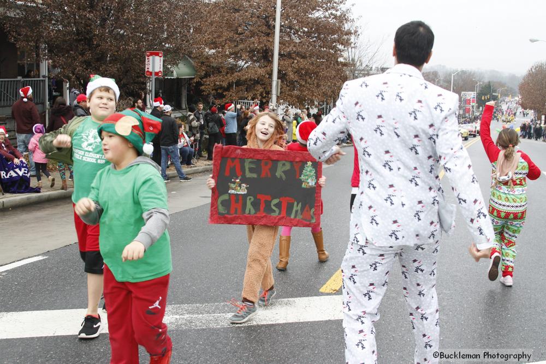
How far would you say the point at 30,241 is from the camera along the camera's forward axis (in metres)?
7.33

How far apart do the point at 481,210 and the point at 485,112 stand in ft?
10.2

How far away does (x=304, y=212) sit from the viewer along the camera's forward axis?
193 inches

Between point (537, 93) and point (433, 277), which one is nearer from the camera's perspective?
point (433, 277)

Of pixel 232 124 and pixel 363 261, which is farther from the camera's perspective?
pixel 232 124

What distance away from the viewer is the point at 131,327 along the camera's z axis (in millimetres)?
3207

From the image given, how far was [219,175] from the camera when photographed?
4715mm

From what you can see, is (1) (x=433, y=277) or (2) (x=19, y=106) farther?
(2) (x=19, y=106)

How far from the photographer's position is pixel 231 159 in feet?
15.5

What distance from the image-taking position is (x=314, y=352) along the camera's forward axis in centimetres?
387

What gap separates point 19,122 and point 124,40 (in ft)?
11.1

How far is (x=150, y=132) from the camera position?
346 cm

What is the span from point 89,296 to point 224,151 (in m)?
1.57

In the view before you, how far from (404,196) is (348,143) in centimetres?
3039

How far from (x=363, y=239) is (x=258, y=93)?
23987 millimetres

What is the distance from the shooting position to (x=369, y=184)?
9.10 feet

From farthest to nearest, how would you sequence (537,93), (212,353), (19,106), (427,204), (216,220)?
1. (537,93)
2. (19,106)
3. (216,220)
4. (212,353)
5. (427,204)

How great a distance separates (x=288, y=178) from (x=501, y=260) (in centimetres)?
245

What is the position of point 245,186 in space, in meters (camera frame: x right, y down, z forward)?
(-0.24, 0.04, 4.79)

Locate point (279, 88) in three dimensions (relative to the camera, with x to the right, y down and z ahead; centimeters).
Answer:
(27, -399, 2338)

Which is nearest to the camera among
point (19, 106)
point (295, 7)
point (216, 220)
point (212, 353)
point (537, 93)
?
point (212, 353)

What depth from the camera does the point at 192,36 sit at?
53.6ft

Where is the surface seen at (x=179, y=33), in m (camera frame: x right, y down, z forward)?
(-2.64, -4.23, 15.65)
